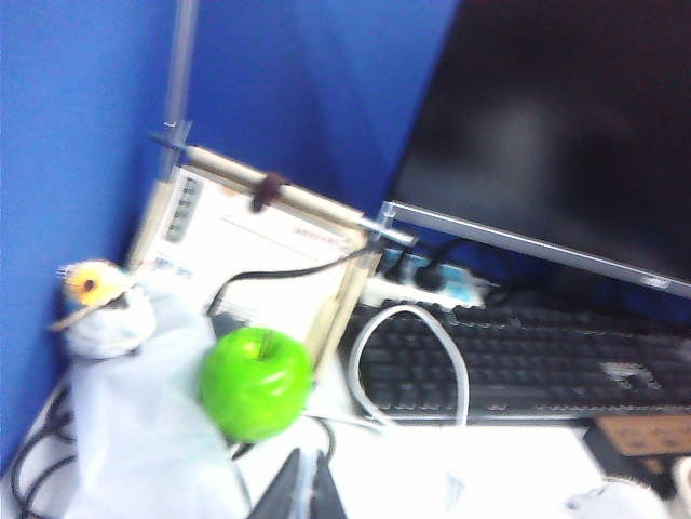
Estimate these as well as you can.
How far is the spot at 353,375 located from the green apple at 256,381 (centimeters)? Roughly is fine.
around 12 centimeters
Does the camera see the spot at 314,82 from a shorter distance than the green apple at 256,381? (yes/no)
no
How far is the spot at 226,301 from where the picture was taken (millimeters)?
around 425 millimeters
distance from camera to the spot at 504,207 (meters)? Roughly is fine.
around 0.48 meters
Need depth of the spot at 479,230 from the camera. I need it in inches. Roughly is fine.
around 19 inches
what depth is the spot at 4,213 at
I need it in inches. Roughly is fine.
around 10 inches
